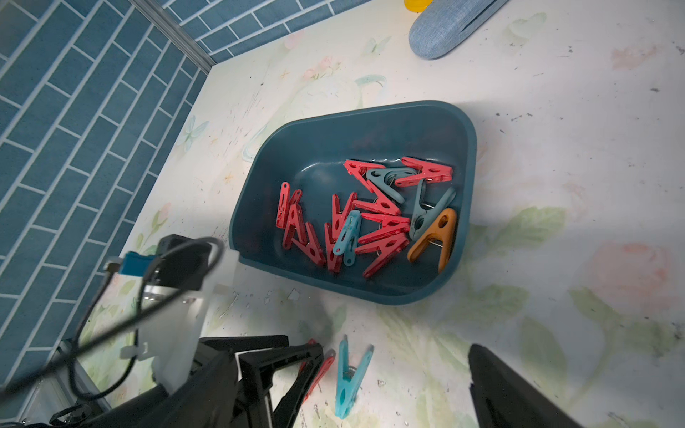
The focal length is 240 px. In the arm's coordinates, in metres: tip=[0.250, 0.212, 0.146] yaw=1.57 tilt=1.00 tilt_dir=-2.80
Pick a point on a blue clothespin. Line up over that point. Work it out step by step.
Blue clothespin: pixel (350, 376)
Spot straight below the gripper: (421, 353)
Gap right in the image ≈ -0.066 m
Gap up in the image ≈ -0.019 m
Image right, in the arm's axes = (cos(yaw), sin(yaw)) = (cos(1.57), sin(1.57)) = (0.001, 1.000)
Image up, in the arm's axes = (-sin(yaw), cos(yaw)) = (-1.000, 0.001)
Move = gap right × image right + gap up × image up = -0.066 × (0.001, 1.000) + (-0.019) × (-1.000, 0.001) = (0.019, -0.066) m
New position = tip + move = (0.250, 0.212) + (0.019, -0.066) = (0.269, 0.146) m
Length of the move = √(0.019² + (-0.066)²) = 0.069 m
Lined up already (within 0.02 m)? 0.069 ≥ 0.02, so no
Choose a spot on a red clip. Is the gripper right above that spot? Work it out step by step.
Red clip: pixel (436, 173)
Spot straight below the gripper: (421, 353)
Gap right in the image ≈ 0.037 m
Gap up in the image ≈ 0.152 m
Image right, in the arm's axes = (cos(yaw), sin(yaw)) = (cos(1.57), sin(1.57)) = (0.001, 1.000)
Image up, in the arm's axes = (-sin(yaw), cos(yaw)) = (-1.000, 0.001)
Move = gap right × image right + gap up × image up = 0.037 × (0.001, 1.000) + 0.152 × (-1.000, 0.001) = (-0.152, 0.037) m
New position = tip + move = (0.250, 0.212) + (-0.152, 0.037) = (0.098, 0.249) m
Length of the move = √((-0.152)² + 0.037²) = 0.156 m
Lined up (within 0.02 m)? 0.156 ≥ 0.02, so no
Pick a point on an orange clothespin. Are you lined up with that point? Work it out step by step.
Orange clothespin: pixel (441, 230)
Spot straight below the gripper: (421, 353)
Gap right in the image ≈ 0.032 m
Gap up in the image ≈ 0.092 m
Image right, in the arm's axes = (cos(yaw), sin(yaw)) = (cos(1.57), sin(1.57)) = (0.001, 1.000)
Image up, in the arm's axes = (-sin(yaw), cos(yaw)) = (-1.000, 0.001)
Move = gap right × image right + gap up × image up = 0.032 × (0.001, 1.000) + 0.092 × (-1.000, 0.001) = (-0.092, 0.032) m
New position = tip + move = (0.250, 0.212) + (-0.092, 0.032) = (0.158, 0.244) m
Length of the move = √((-0.092)² + 0.032²) = 0.097 m
Lined up (within 0.02 m)? 0.097 ≥ 0.02, so no
